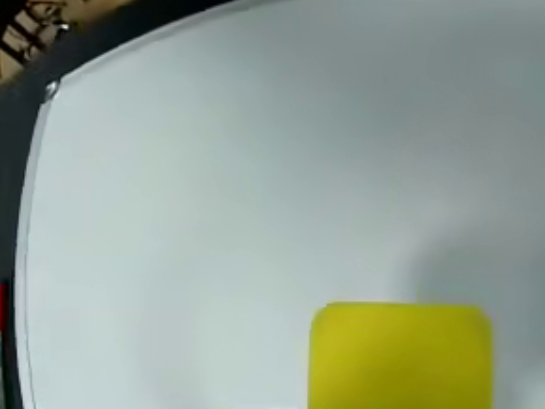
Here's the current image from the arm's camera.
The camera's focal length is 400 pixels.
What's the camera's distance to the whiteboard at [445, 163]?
approximately 7.4 inches

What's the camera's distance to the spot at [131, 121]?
approximately 10.6 inches

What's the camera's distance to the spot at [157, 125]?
approximately 10.2 inches

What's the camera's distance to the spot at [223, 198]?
approximately 8.7 inches

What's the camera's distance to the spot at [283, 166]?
approximately 8.5 inches

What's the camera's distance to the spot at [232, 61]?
approximately 10.1 inches

